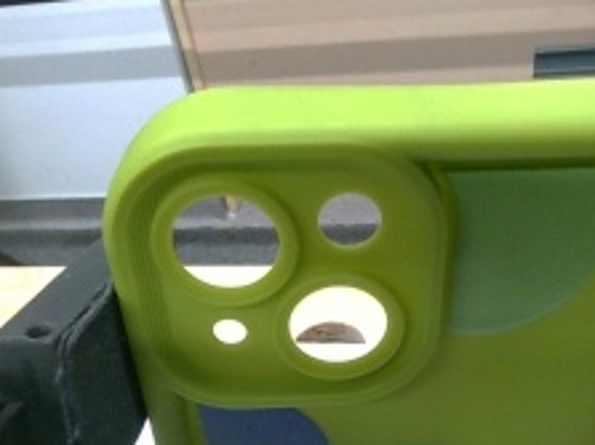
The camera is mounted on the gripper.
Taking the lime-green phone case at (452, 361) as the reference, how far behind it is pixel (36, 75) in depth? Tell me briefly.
About 4.6 feet further away.
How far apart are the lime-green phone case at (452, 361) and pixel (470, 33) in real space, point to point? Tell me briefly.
They're about 4.2 feet apart.
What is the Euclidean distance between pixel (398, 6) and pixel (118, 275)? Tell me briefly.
That's roughly 4.2 feet.
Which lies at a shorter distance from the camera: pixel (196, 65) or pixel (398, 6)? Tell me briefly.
It's pixel (398, 6).
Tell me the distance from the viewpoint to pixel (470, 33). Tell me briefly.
4.1 feet or so.
